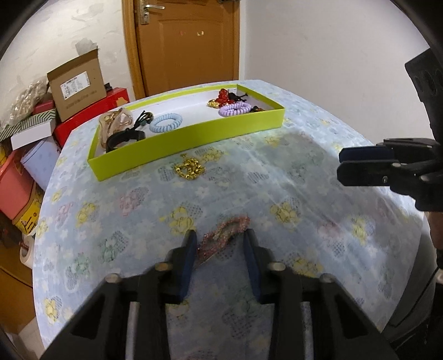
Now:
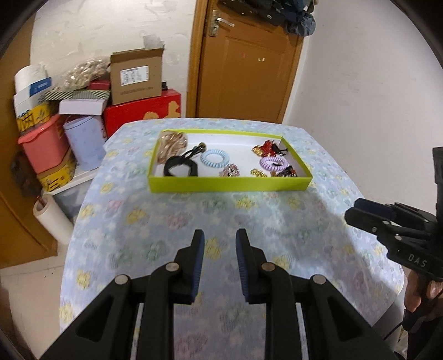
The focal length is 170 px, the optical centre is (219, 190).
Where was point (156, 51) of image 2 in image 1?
[90, 54]
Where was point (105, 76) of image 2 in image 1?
[47, 96]
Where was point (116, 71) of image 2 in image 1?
[56, 87]
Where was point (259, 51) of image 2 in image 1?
[196, 26]
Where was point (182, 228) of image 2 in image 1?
[137, 207]
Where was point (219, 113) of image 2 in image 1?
hidden
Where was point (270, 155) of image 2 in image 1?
[229, 103]
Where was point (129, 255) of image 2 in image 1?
[84, 263]
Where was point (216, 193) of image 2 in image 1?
[173, 155]
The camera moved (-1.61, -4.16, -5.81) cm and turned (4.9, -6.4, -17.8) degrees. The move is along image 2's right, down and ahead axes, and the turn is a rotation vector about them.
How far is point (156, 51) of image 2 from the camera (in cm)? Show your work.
Same point in image 1: (90, 54)
Lens distortion: too large to triangulate
Depth by eye ~ 52.0 cm
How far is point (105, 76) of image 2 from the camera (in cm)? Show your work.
Same point in image 1: (47, 96)
Lens distortion: too large to triangulate
Depth by eye ~ 49.4 cm
